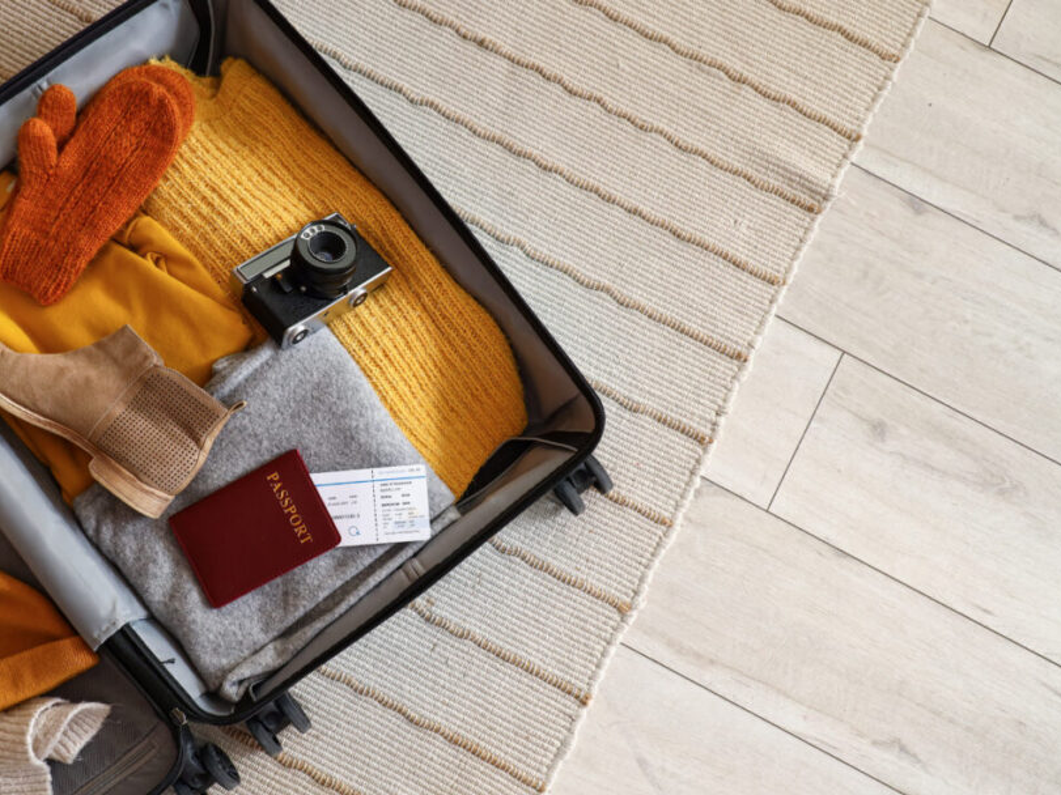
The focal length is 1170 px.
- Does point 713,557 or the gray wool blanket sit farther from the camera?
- Farther: point 713,557
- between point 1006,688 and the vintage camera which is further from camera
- Point 1006,688 is deeper.
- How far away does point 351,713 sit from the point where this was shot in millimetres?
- Point 351,713 sits about 1124 mm away.
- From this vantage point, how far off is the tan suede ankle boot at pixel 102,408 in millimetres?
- 966 mm.
